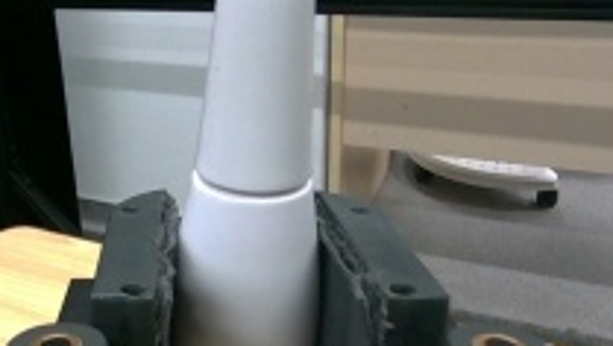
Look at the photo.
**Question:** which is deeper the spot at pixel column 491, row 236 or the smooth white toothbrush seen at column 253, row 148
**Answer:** spot at pixel column 491, row 236

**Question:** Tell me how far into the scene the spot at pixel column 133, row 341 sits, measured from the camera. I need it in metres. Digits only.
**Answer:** 0.07

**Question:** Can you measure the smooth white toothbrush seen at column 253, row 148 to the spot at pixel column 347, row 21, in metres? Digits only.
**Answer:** 1.31

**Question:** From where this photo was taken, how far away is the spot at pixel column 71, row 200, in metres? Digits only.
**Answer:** 1.42

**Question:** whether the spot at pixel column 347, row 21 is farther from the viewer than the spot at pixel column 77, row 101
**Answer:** No.

